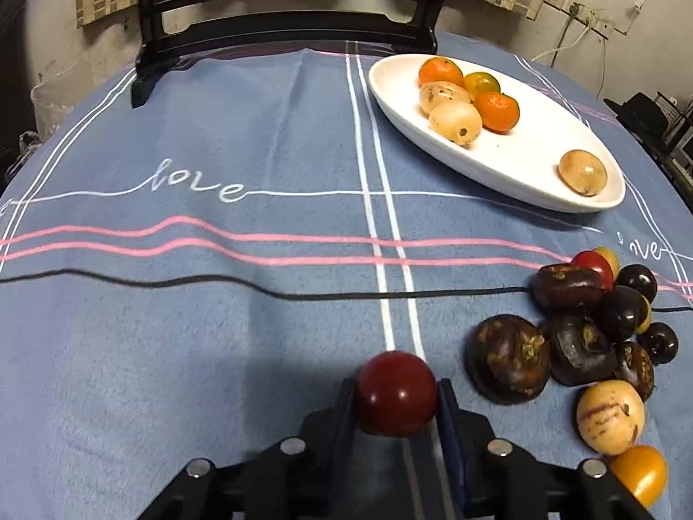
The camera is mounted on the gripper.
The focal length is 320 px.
Relative position in the image: is the dark red tomato at [396, 394] right or left of the pale striped fruit at [610, 418]?
(A) right
(B) left
-> B
With the white oval plate at [530, 148] as reference, select right or left: where is the dark red tomato at [396, 394] in the image?
(A) left
(B) right
-> A
Hey, how would you shift the dark red tomato at [396, 394] so it ends up where the yellow tomato at [641, 475] is? Use the camera's left/right, up/down and forward/back.
(A) right 118mm; up 52mm; back 3mm
(B) left 118mm; down 52mm; back 3mm
(C) right 118mm; down 52mm; back 3mm
(D) left 118mm; up 52mm; back 3mm
-> C
To bring the white oval plate at [530, 148] over to the pale striped fruit at [610, 418], does the robot need to move it down or up in the image?
(A) down
(B) up
-> A
Is the dark red tomato at [396, 394] narrow enough to go between the gripper's fingers at their full opening of 41mm?
(A) Yes
(B) No
-> A
Tell me whether the pale striped fruit at [610, 418] has to head closer to the camera or farther from the camera to reach the white oval plate at [530, 148].
(A) closer
(B) farther
-> B
